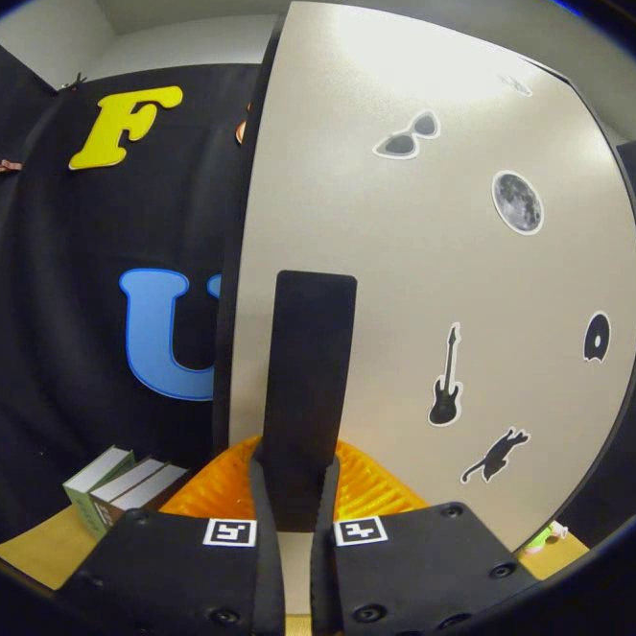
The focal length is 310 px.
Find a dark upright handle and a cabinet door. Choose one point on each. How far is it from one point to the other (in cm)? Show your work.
Dark upright handle: pixel (306, 376), depth ≈ 10.9 cm
Cabinet door: pixel (440, 262), depth ≈ 14.8 cm
Gap across the image ≈ 9.1 cm
Depth gap = 14.8 - 10.9 = 3.9 cm
Straight-line distance = √(gap across the image² + depth gap²) = √(9.1² + 3.9²) = 9.9 cm
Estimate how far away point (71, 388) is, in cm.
58.7
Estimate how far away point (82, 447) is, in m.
0.58
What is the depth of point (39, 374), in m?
0.58
